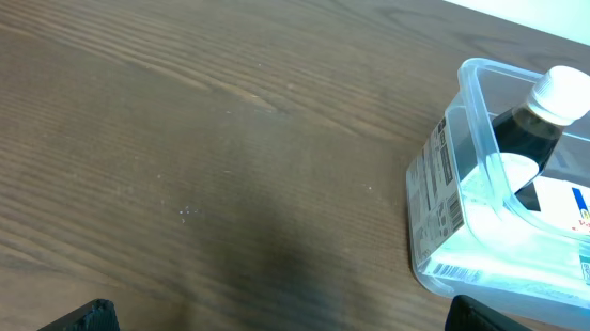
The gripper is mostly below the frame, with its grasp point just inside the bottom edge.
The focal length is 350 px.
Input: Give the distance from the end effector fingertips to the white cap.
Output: About 20.8 cm
